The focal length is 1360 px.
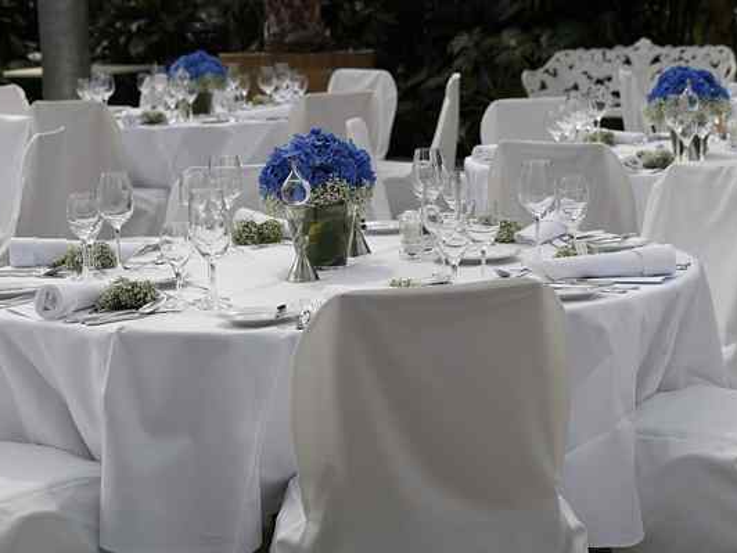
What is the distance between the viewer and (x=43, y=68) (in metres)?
11.5

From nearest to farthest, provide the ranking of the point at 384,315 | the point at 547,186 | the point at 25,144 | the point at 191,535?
the point at 384,315, the point at 191,535, the point at 547,186, the point at 25,144

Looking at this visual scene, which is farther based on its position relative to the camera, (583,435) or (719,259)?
(719,259)

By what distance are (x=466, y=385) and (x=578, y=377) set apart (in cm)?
55

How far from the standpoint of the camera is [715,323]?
3332 mm

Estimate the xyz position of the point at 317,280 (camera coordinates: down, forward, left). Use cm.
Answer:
(1, 327, 12)

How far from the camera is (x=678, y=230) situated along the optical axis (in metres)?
3.95

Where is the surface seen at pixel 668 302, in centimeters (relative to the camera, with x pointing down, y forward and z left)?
(6, 308, -68)

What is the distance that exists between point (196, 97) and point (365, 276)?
435 cm

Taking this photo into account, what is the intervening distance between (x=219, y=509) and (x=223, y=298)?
1.68 feet

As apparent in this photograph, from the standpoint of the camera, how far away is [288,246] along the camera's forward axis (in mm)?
3733

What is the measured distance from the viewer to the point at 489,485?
2492mm

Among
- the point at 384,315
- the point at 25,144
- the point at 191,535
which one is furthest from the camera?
the point at 25,144

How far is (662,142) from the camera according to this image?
607 centimetres

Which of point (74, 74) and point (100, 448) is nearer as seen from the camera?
point (100, 448)

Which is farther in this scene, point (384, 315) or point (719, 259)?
point (719, 259)

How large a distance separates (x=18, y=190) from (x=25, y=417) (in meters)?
2.68

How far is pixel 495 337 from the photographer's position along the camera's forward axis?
2406 mm

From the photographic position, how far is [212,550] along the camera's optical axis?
2.80 meters

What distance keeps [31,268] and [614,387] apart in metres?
1.54

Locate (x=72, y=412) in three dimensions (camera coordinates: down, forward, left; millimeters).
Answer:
(296, 2960, 646)

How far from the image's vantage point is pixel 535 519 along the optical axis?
98.5 inches

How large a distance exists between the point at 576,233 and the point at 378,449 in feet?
4.85
